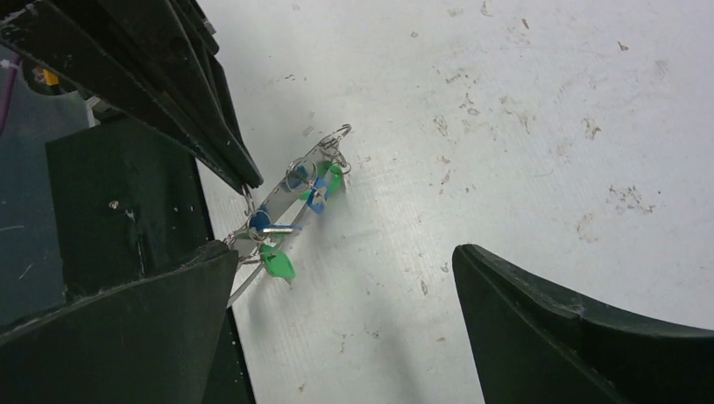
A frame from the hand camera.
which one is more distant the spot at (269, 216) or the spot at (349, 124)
spot at (349, 124)

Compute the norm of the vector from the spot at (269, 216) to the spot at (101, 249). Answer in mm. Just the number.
210

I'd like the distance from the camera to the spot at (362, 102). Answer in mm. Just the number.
360

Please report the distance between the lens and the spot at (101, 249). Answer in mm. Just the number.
331

